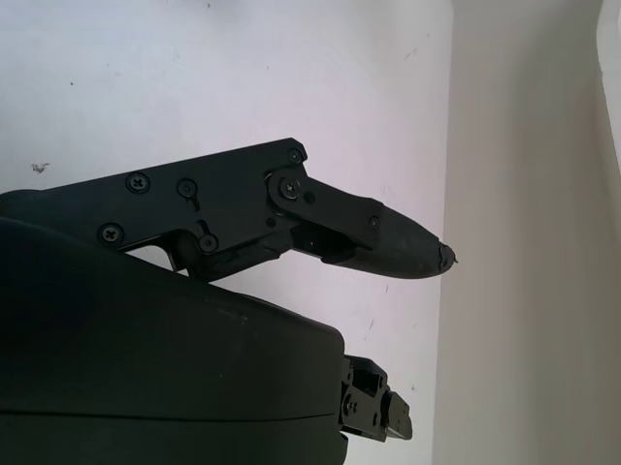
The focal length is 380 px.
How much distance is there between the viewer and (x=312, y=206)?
0.09 metres

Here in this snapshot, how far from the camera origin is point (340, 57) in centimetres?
36.1

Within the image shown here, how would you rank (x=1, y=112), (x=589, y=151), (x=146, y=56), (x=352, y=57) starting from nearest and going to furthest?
1. (x=1, y=112)
2. (x=146, y=56)
3. (x=352, y=57)
4. (x=589, y=151)

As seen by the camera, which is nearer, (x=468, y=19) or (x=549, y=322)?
(x=549, y=322)

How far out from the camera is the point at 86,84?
0.545ft

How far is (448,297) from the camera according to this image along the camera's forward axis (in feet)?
1.82

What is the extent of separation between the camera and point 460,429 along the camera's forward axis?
0.49 m

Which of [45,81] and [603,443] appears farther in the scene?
[603,443]

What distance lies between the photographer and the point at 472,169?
2.009 ft

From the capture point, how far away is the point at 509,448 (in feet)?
1.51

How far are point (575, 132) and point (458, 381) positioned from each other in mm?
396

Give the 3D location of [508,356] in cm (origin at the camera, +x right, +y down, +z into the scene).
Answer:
(24.8, 16.1, 49.3)

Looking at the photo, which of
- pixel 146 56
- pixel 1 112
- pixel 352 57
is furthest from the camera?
pixel 352 57

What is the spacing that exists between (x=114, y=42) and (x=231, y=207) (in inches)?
6.04

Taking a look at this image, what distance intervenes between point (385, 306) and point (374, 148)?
17.0 cm

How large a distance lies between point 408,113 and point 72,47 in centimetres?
41.4

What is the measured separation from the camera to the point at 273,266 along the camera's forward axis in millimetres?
266

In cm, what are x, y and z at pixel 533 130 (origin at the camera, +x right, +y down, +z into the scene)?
(33.2, -16.0, 58.6)

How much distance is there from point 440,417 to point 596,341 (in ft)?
0.70

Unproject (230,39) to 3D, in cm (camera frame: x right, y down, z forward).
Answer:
(-5.7, -12.5, 24.3)

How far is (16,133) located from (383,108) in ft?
1.20

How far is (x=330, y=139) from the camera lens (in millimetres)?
337
